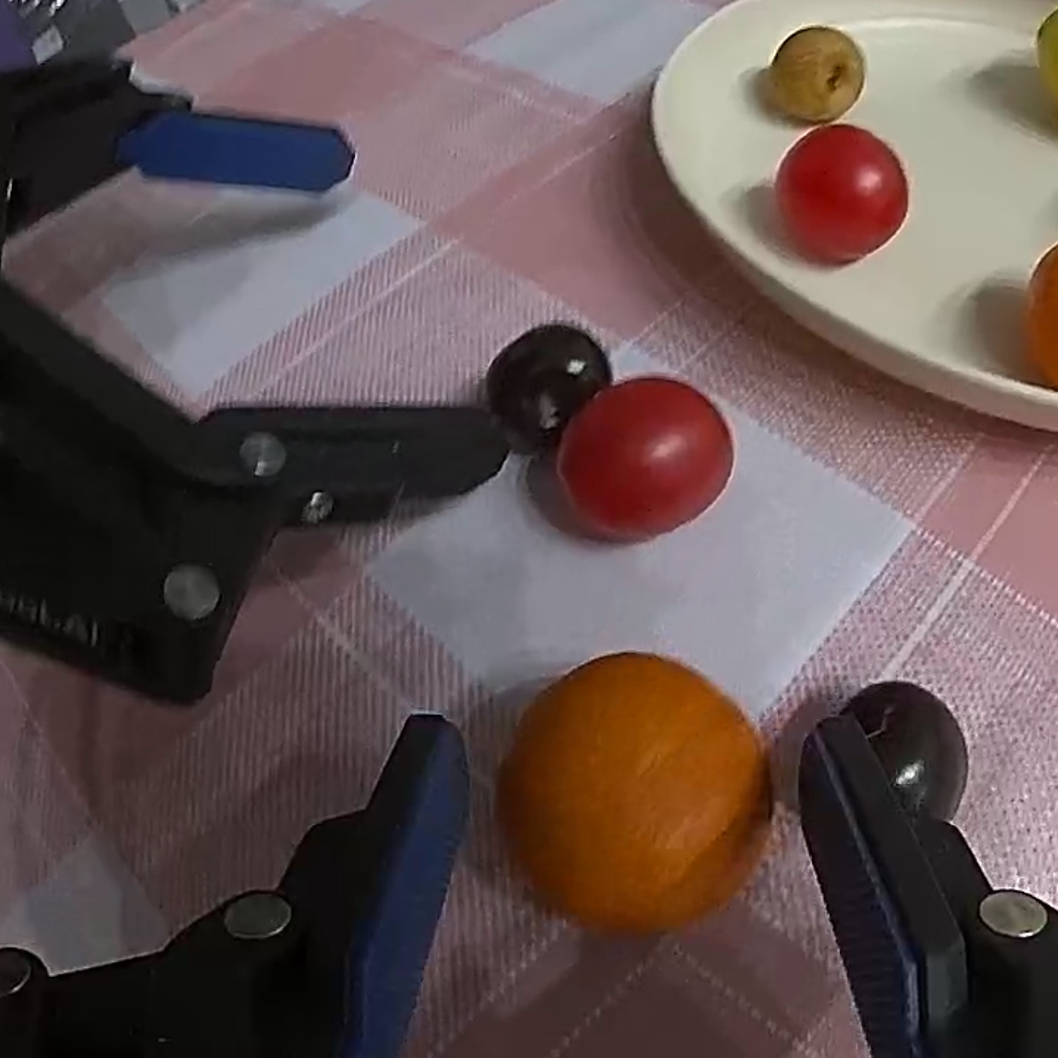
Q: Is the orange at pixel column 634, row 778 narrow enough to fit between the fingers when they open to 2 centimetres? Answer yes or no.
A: No.
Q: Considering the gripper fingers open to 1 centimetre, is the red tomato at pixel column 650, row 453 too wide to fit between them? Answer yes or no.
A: Yes.
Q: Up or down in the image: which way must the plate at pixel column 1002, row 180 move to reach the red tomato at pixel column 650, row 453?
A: down
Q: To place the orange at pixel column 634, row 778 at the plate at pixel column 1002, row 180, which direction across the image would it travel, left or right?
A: right
